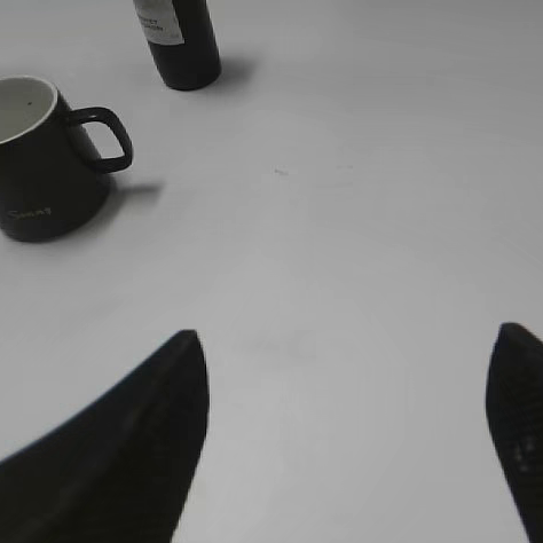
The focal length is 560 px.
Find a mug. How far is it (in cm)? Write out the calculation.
Location: (48, 183)
Edge pixels: (59, 94), (59, 235)
Apparent size = 235 - 94 = 141 px
Actual size ~ 10.1 cm
Distance from the camera = focal length * actual size / apparent size = 560 * 10.1 / 141 = 40.1 cm
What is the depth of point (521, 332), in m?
0.12
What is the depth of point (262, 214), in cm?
43.0
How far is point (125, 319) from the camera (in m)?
0.38
